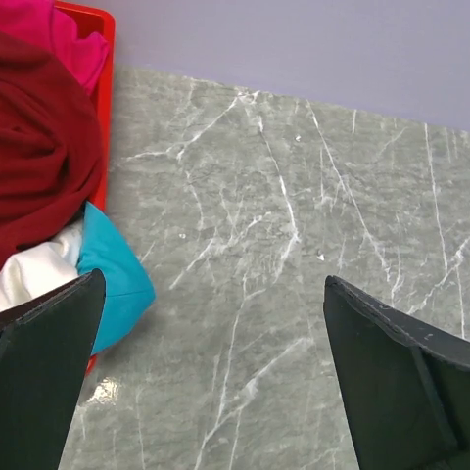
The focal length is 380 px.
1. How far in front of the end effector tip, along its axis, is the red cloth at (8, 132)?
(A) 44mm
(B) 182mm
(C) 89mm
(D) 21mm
(B) 182mm
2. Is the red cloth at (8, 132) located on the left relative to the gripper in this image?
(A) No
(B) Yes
(B) Yes
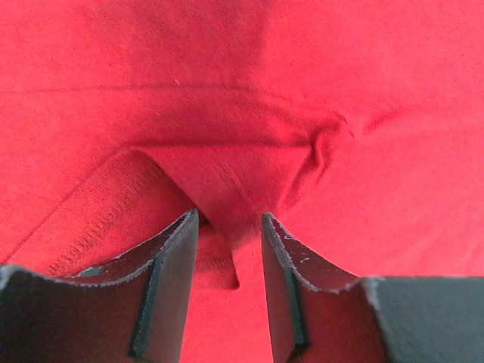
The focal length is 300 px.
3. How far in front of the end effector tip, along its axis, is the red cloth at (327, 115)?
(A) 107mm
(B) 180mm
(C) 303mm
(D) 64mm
(D) 64mm
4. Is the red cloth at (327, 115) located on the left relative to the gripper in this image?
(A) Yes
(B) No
(B) No
